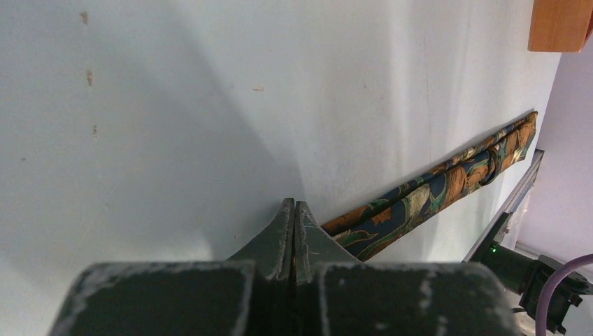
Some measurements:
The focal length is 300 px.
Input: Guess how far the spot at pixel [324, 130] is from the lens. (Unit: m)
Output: Somewhere near 0.155 meters.
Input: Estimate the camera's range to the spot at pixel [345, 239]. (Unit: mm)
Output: The spot at pixel [345, 239] sits about 181 millimeters away.
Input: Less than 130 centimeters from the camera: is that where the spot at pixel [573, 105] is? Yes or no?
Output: yes
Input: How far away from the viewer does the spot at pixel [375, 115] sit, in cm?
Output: The depth is 18.2 centimeters.
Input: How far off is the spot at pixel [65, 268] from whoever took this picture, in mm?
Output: The camera is 93 millimeters from the spot at pixel [65, 268].
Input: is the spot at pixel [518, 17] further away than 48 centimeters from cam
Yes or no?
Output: no
